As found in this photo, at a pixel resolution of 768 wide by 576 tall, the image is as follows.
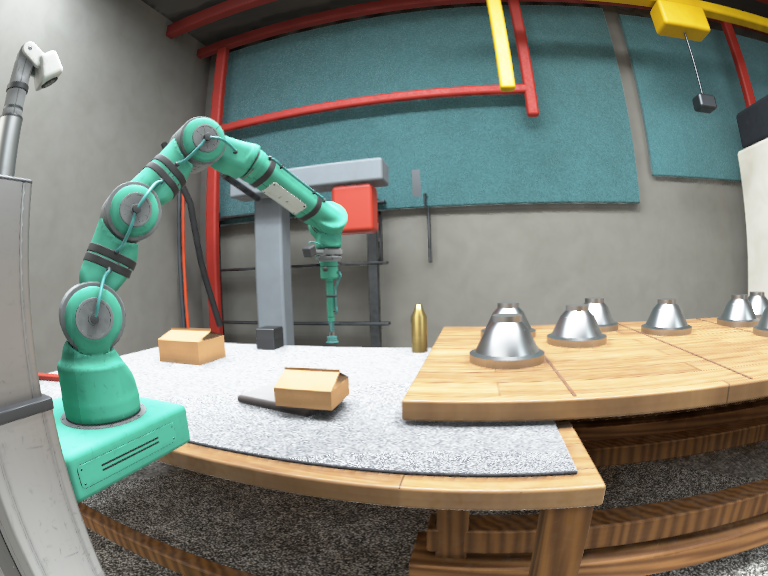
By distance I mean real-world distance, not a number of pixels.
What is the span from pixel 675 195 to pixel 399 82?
10.447ft

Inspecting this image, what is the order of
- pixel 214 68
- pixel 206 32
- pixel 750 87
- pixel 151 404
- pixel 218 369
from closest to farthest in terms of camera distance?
1. pixel 151 404
2. pixel 218 369
3. pixel 750 87
4. pixel 206 32
5. pixel 214 68

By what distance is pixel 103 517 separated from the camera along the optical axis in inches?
41.53

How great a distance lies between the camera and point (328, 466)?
0.79 meters

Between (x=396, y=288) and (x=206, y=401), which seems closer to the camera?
(x=206, y=401)

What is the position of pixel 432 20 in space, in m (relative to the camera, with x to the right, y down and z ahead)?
(0.540, -2.976, 3.722)

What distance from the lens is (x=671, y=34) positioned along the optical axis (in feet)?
8.20

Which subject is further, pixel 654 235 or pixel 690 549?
pixel 654 235

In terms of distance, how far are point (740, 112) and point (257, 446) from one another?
16.526 feet

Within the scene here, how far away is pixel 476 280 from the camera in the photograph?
12.692 feet

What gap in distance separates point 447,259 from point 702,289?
2849 millimetres

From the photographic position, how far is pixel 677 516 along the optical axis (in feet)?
2.92

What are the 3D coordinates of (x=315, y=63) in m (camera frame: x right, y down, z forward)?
(-0.789, -2.586, 4.045)

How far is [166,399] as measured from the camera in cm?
119.2

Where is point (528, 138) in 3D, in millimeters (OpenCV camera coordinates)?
(1432, -1482, 3583)

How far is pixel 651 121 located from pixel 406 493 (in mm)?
4358

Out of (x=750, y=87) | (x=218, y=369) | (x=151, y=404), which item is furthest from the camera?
(x=750, y=87)

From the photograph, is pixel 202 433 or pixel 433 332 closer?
pixel 202 433

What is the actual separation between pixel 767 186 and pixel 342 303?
4.62m

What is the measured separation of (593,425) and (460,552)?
135.8cm

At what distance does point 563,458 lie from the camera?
0.74 m

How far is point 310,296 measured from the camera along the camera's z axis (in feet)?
14.01

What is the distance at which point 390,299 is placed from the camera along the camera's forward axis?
407.3 cm
